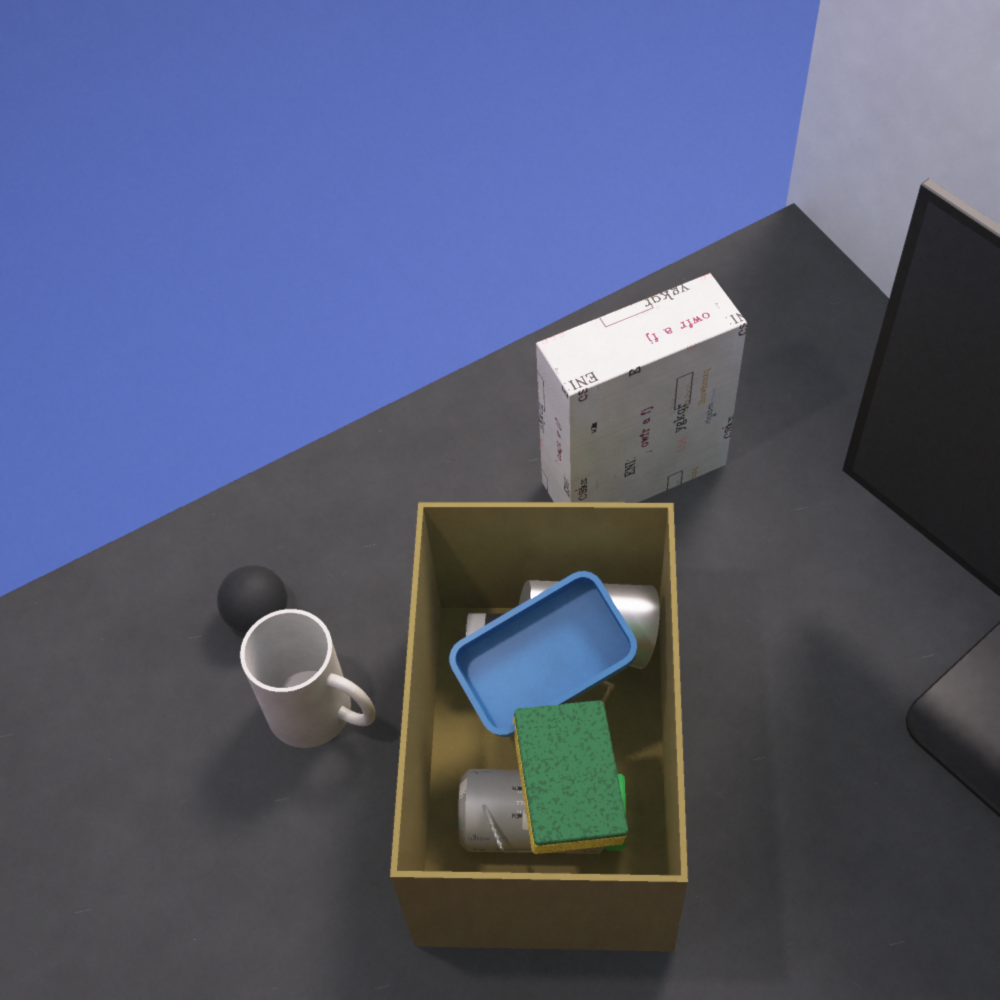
The camera is separated from the mug located at (291, 663) by 122.1cm.
The z-distance from the camera to the sponge located at (569, 777) is 104.5cm.
The distance between the camera and the spot at (368, 667) comes out to 124.3cm.
From where the picture was taken, the ball located at (250, 596) is about 122.0cm away.
From the viewpoint of this photo, the tray located at (544, 651) is 111.2cm away.
From the camera's viewpoint, the farther of the spot at (608, 305) and the spot at (610, 792) is the spot at (608, 305).
In this image, the depth of the spot at (557, 917) is roughly 103.5cm.
